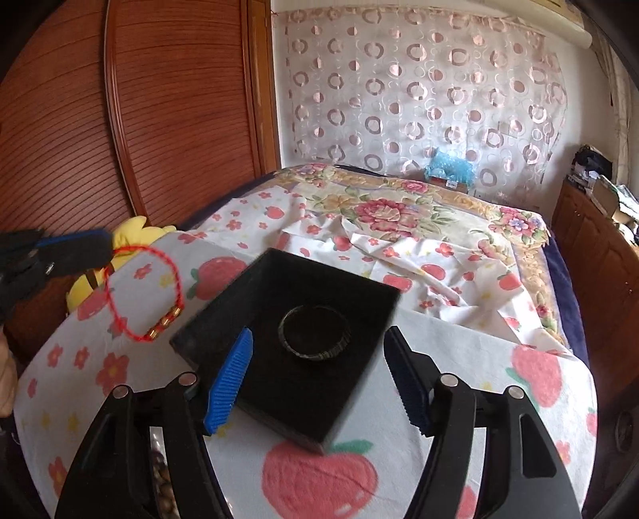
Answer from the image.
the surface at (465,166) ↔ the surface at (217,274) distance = 72.9 inches.
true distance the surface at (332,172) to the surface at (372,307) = 47.4 inches.
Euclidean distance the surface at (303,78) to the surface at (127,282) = 82.4 inches.
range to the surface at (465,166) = 57.8 inches.
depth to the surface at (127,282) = 11.4 inches.
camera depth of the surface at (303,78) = 63.2 inches.
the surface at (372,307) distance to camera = 7.6 inches.
